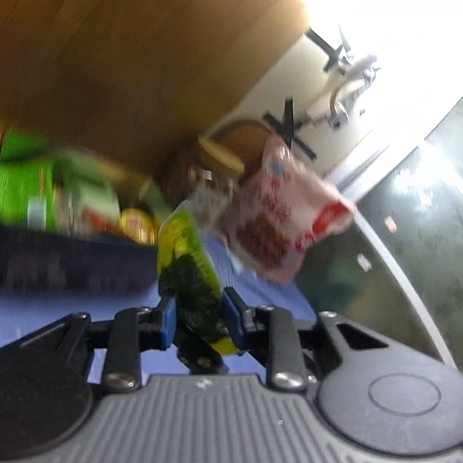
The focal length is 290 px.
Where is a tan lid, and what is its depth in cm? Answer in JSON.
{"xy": [214, 157], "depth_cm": 40.3}
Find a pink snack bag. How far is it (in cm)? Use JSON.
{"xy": [284, 208], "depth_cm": 51.5}
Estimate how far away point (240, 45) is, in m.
0.341
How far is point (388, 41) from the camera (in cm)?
40.0
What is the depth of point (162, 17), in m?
0.274
